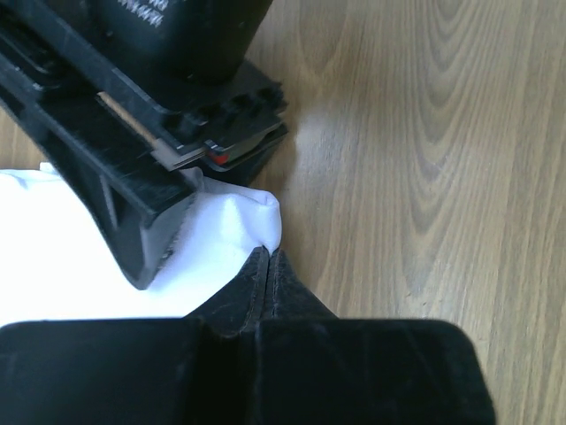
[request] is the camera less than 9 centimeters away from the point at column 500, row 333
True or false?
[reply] false
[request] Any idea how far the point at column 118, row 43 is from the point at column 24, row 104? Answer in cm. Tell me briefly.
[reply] Approximately 4.3 centimeters.
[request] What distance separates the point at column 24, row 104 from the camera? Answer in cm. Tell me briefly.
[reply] 12.0 centimeters from the camera.
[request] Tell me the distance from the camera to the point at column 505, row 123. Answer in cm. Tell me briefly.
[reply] It's roughly 18.5 centimeters from the lens.
